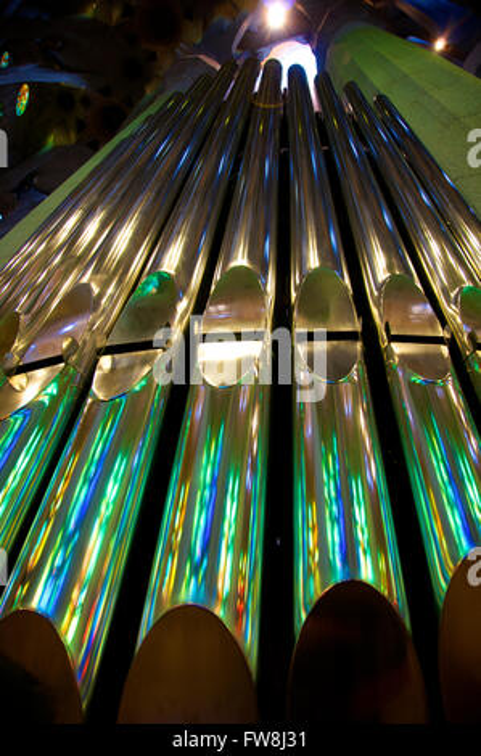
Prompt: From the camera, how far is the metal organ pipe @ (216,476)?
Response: ~86.8 cm.

